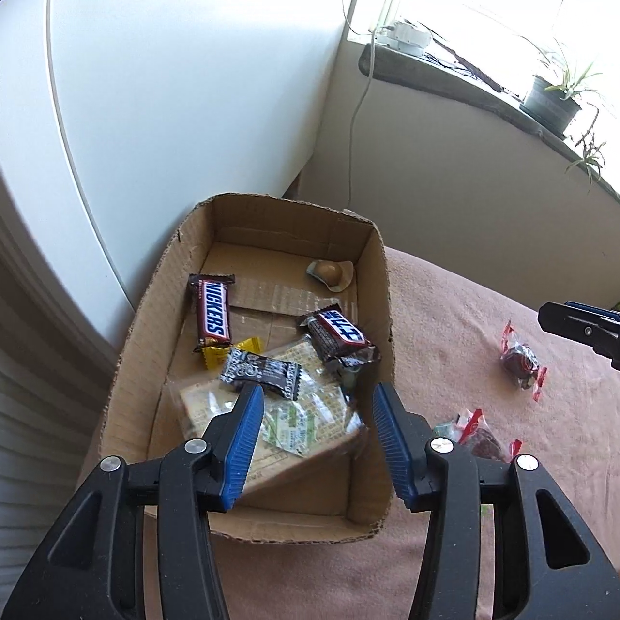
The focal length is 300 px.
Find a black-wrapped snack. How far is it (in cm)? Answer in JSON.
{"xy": [261, 371], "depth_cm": 18.7}
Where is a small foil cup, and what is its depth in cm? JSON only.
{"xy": [329, 274], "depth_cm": 28.0}
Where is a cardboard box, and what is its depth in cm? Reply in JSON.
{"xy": [140, 358], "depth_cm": 17.5}
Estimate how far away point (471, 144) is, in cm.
53.2
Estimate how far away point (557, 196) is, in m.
0.54
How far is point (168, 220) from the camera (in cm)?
22.1
